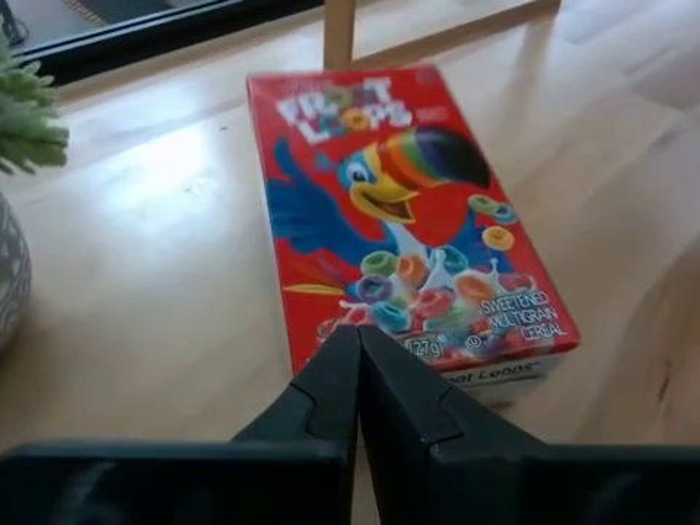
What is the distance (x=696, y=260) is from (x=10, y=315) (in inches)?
10.32

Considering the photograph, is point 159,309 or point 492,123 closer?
point 159,309

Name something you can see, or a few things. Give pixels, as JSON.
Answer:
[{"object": "red box", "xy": [406, 219]}]

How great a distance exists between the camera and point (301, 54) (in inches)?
13.32

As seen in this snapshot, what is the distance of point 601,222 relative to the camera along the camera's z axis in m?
0.22

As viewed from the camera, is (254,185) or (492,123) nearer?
(254,185)

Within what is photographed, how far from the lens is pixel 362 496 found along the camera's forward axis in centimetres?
12.7

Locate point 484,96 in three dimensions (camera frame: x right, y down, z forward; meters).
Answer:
(0.085, -0.106, 0.307)

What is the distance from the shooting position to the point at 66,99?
0.27 meters

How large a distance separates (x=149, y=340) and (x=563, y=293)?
155 mm

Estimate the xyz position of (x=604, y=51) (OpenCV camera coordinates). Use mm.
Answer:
(196, -163, 377)

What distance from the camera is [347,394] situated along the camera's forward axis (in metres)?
0.07

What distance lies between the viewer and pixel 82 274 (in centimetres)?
17.6

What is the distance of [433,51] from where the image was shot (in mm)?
355

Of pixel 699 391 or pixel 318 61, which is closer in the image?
pixel 699 391

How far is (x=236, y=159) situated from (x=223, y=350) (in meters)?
0.12

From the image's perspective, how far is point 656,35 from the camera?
1.348ft
